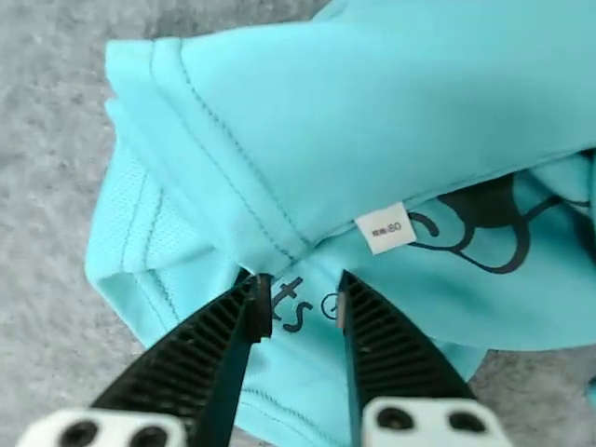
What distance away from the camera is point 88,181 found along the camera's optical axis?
0.137m

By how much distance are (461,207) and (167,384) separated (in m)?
0.093

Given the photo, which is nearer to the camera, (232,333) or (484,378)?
(232,333)

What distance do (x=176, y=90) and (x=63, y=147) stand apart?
0.045 meters

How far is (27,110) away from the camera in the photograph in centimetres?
12.7

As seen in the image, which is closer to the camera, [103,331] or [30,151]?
[30,151]

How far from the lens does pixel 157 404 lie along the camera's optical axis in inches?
3.18

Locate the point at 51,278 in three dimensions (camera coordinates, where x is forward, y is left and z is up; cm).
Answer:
(15.4, 8.5, -2.2)

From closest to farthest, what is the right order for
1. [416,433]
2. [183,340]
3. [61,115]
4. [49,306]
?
[416,433]
[183,340]
[61,115]
[49,306]

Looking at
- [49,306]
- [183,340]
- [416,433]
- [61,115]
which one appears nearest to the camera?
[416,433]

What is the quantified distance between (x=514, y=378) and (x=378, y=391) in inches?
4.81

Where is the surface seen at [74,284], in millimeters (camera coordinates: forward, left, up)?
(155, 77, -24)

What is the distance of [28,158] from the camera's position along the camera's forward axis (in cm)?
13.4

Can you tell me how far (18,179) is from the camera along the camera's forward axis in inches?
5.39

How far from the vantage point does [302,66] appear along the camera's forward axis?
0.110 meters

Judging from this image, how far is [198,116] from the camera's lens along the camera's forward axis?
0.375ft

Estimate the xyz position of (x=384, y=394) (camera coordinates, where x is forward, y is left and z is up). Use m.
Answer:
(0.082, -0.019, -0.034)

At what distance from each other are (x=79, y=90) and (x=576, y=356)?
0.204 meters

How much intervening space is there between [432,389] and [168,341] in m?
0.058

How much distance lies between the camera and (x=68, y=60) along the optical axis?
121mm

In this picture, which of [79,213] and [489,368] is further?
[489,368]

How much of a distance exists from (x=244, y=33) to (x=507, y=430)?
0.195 meters

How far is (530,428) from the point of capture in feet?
0.618
